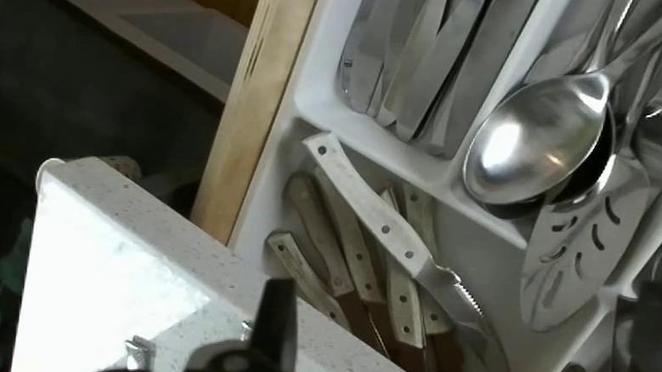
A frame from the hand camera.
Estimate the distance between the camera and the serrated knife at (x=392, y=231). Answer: 0.412 m
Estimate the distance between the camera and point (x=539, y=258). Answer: 0.364 m
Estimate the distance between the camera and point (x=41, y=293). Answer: 0.418 m
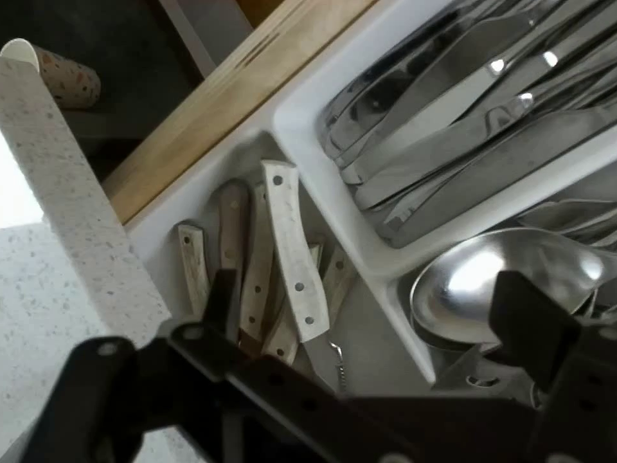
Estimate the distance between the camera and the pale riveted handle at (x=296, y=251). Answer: 0.280 m
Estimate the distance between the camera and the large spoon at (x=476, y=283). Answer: 0.230 m
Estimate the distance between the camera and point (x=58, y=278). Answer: 0.201 m
